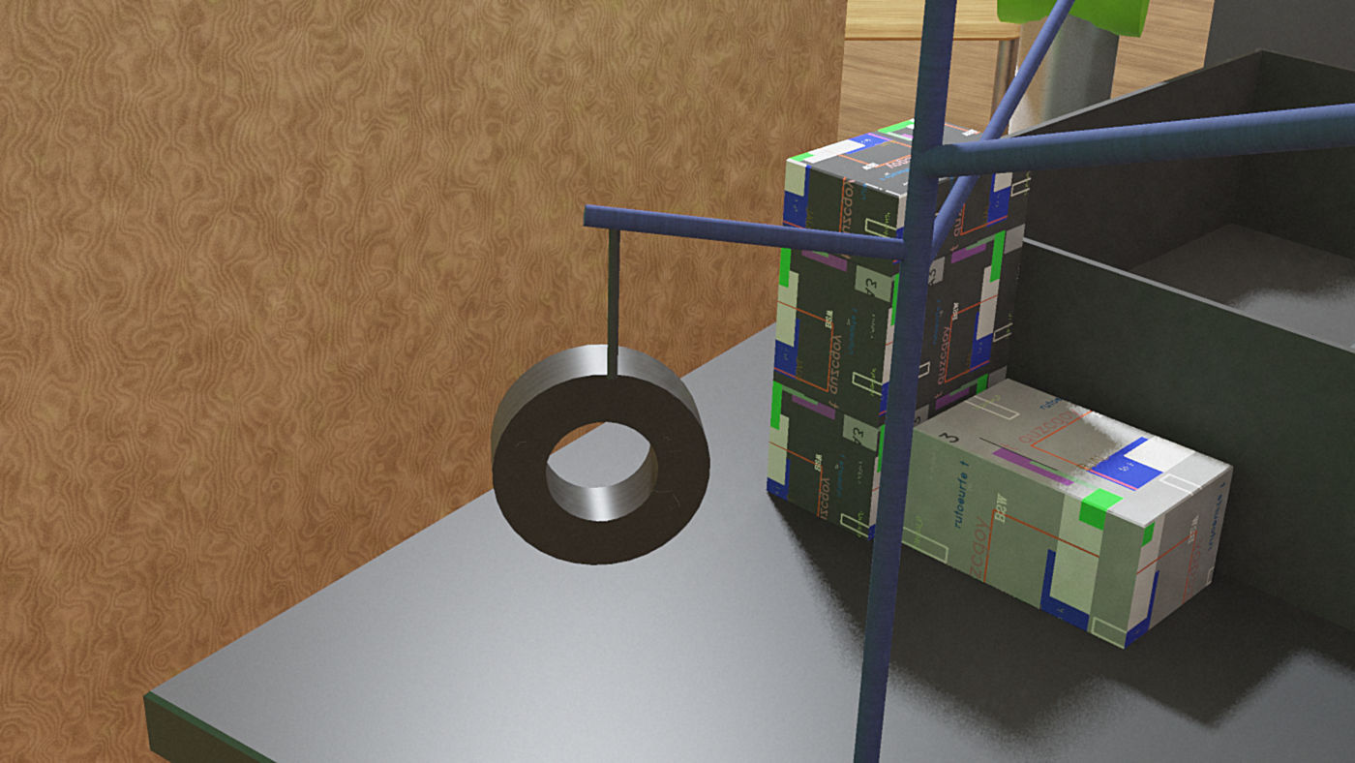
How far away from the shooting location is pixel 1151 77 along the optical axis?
3682 mm

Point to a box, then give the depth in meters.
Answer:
(1066,508), 0.706 meters

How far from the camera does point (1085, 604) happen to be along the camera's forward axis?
2.342 ft

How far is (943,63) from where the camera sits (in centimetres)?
44.4

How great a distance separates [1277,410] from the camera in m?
0.72

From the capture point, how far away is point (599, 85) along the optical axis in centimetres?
119.4

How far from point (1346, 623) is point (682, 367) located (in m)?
0.73

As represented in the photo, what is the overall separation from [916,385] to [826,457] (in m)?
0.29

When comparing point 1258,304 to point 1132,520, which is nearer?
point 1132,520

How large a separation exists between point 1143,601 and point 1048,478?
0.06m

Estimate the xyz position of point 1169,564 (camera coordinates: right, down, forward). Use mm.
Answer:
(203, 75, 713)

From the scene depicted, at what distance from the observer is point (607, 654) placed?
0.69 metres

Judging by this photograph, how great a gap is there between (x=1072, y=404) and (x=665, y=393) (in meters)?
0.34

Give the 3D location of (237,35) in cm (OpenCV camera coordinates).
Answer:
(-23.4, -18.4, 91.9)

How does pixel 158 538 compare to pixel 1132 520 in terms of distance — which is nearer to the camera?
pixel 1132 520

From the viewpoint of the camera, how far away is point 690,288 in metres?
1.37

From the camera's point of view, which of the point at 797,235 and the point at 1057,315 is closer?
the point at 797,235

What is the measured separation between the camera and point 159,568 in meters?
0.98
